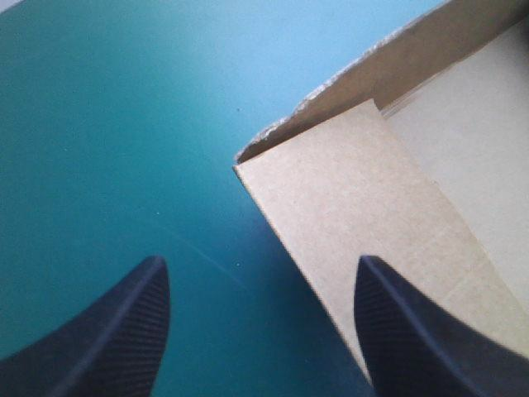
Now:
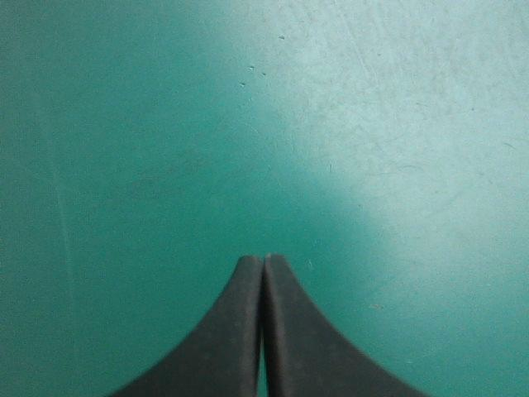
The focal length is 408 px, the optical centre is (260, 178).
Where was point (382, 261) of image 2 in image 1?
out of view
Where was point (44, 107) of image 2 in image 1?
out of view
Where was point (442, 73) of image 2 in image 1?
out of view
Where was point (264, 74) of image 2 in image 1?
out of view
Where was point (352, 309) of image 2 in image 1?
out of view
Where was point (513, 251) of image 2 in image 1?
out of view
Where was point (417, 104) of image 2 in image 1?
out of view
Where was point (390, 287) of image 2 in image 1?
out of view
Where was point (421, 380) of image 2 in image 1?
out of view
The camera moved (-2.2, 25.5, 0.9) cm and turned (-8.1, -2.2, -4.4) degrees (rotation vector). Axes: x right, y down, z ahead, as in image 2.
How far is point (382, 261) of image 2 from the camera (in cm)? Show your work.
In image 1: out of view, so can't triangulate
Depth ≈ 27.7 cm
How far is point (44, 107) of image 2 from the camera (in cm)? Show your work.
In image 1: out of view, so can't triangulate
Depth ≈ 32.5 cm
